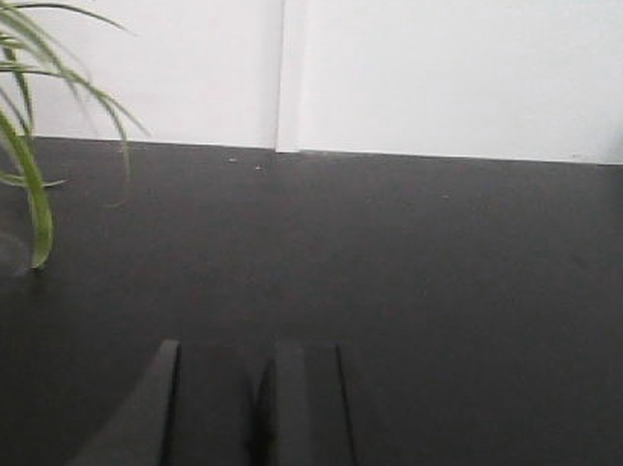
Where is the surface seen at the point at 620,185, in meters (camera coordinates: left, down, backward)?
(-0.348, -0.055, -0.878)

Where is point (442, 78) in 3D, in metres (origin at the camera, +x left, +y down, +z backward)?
(-0.157, -0.186, -0.909)

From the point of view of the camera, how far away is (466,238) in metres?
0.689

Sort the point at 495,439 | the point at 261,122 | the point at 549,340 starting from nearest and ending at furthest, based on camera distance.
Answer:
the point at 495,439 → the point at 549,340 → the point at 261,122

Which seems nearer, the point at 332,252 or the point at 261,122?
the point at 332,252

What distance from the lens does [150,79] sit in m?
0.876

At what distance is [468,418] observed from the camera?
0.430 metres

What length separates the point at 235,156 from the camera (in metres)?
0.874

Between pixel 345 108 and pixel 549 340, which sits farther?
pixel 345 108

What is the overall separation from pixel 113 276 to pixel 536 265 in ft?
1.137

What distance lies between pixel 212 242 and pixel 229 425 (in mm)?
541

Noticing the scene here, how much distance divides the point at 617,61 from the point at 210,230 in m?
0.560

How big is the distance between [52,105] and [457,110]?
1.605 ft

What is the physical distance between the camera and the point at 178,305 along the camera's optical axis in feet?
1.714

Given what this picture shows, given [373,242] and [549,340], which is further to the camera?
[373,242]

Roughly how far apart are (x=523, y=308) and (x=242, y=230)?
0.797ft

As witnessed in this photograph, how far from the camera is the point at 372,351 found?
48.9 centimetres

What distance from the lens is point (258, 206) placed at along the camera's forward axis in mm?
725

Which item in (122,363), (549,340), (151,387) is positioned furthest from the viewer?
(549,340)

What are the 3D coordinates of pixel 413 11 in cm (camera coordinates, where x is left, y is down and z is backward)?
(-11.8, -25.8, -87.5)

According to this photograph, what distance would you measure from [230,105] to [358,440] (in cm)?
83.0

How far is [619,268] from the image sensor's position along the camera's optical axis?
0.650 meters

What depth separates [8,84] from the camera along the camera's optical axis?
2.807ft
